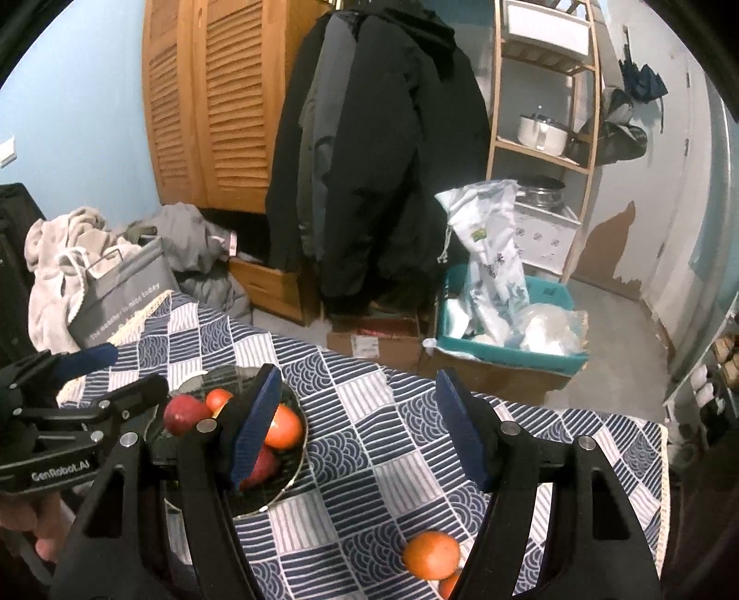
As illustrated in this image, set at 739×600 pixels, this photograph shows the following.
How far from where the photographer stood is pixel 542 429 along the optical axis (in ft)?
1.075

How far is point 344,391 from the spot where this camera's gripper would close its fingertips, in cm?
29.8

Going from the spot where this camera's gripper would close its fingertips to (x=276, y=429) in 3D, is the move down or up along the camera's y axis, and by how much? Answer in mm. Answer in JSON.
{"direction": "down", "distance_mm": 117}

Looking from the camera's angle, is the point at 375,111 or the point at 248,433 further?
the point at 375,111

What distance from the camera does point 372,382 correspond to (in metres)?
0.410

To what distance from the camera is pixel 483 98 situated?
0.692 m

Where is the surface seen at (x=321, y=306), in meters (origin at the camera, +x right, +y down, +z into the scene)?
(-0.134, 0.030, 1.052)

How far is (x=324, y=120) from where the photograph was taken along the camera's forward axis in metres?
0.509

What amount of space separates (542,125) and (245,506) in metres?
0.964

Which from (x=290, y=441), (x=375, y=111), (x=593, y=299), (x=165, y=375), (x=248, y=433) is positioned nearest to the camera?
(x=248, y=433)

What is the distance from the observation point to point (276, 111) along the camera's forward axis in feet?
1.946

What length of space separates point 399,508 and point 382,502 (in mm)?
24

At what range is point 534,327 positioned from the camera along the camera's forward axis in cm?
52.6

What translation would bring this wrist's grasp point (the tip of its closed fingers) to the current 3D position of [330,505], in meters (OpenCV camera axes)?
(-0.031, 0.199, 0.133)

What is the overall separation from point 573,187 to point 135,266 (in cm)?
133.8

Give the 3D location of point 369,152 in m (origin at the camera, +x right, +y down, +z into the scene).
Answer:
(0.024, -0.286, 0.507)

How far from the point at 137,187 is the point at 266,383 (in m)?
1.298

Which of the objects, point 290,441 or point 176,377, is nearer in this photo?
point 290,441

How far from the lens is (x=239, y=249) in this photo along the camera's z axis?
1.060m

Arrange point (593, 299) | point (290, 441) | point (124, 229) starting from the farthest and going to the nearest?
point (593, 299), point (124, 229), point (290, 441)

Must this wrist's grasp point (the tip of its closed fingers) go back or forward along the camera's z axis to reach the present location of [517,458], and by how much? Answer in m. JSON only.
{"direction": "back", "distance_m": 0.070}

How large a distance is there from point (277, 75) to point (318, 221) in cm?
40.9

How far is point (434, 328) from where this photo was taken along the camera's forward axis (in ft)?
1.952

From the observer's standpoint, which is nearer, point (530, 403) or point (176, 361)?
point (176, 361)

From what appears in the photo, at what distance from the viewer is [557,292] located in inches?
25.16

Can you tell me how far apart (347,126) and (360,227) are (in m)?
0.219

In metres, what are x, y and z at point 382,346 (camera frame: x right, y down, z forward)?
(0.071, 0.135, 0.791)
